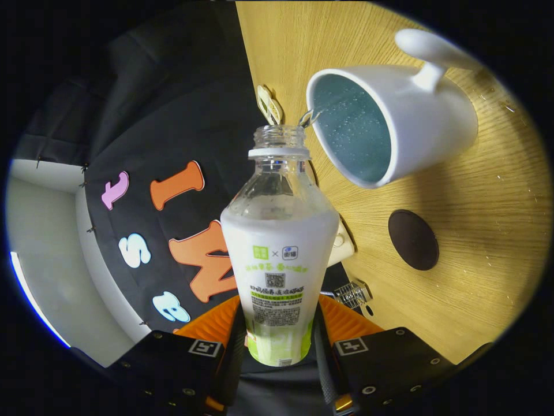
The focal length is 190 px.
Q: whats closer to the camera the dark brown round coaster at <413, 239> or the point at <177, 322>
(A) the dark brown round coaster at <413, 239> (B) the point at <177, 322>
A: A
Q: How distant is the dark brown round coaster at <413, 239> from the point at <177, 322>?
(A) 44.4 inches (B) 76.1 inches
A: A
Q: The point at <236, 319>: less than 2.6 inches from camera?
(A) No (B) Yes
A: A
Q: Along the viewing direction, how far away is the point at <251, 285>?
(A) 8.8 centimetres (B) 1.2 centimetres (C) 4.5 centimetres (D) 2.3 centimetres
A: A
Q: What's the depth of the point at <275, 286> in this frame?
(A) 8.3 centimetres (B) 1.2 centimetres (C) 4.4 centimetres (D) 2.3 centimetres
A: A
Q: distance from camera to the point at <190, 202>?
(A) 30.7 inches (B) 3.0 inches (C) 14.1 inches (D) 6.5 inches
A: A
